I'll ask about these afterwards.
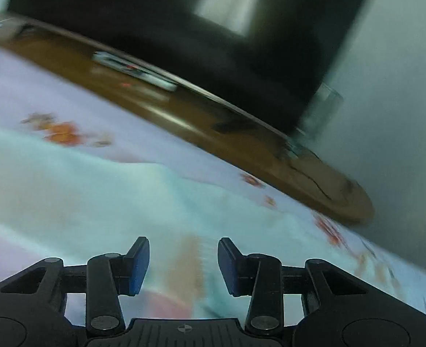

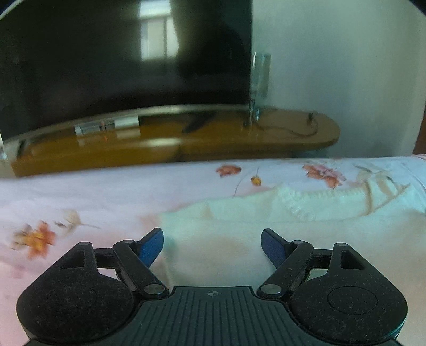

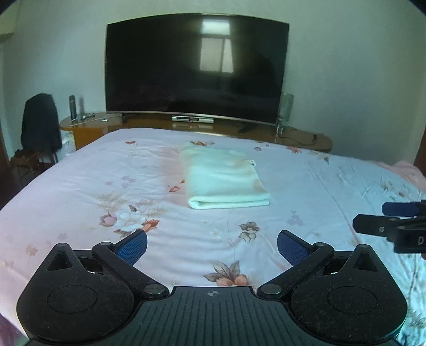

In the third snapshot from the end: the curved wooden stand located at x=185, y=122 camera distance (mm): 666
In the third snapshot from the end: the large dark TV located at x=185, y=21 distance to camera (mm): 680
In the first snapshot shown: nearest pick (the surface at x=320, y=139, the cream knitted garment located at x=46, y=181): cream knitted garment located at x=46, y=181
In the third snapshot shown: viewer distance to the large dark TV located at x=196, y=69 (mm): 1031
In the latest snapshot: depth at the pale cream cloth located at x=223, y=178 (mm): 454
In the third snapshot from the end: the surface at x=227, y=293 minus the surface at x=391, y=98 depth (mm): -728
